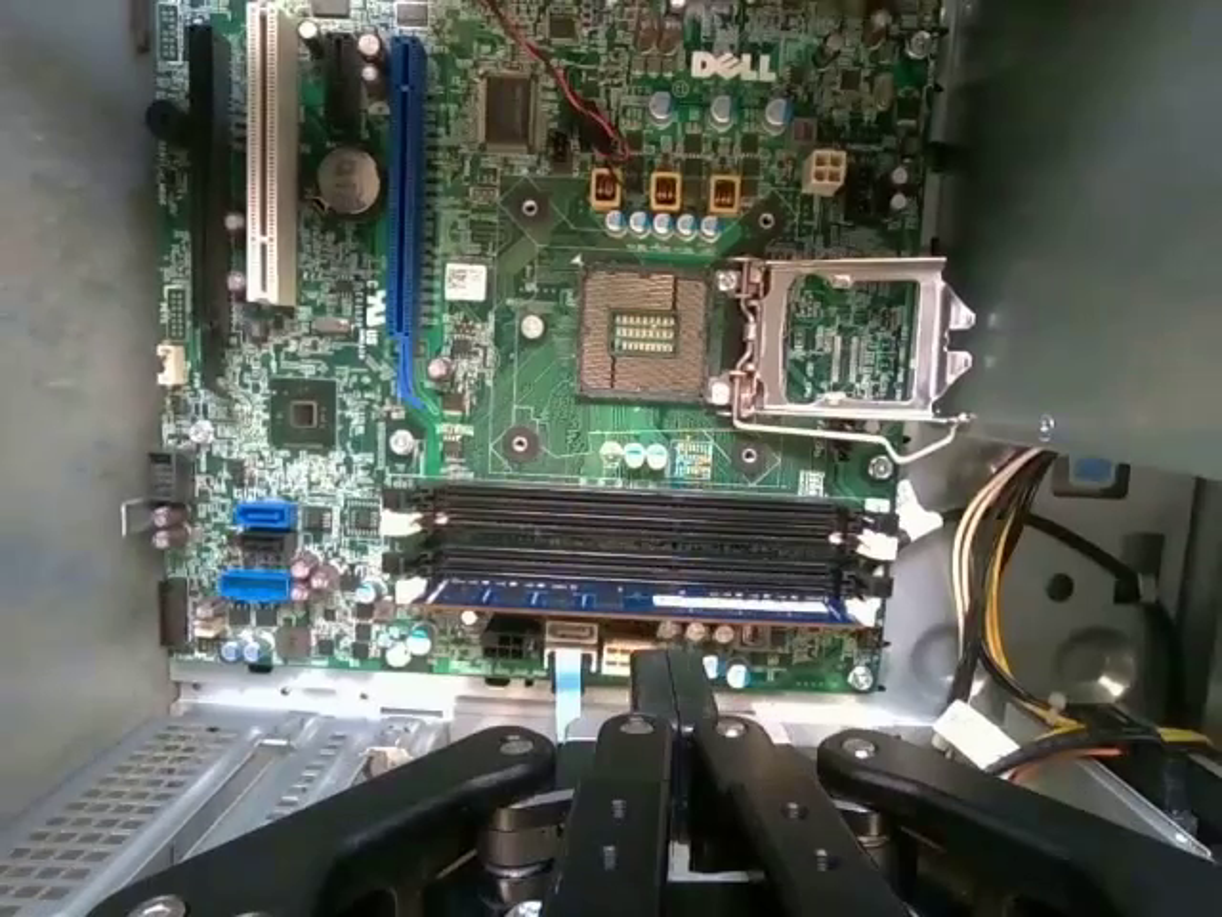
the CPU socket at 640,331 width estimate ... 0.040 m
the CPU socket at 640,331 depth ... 0.241 m
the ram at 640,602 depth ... 0.232 m
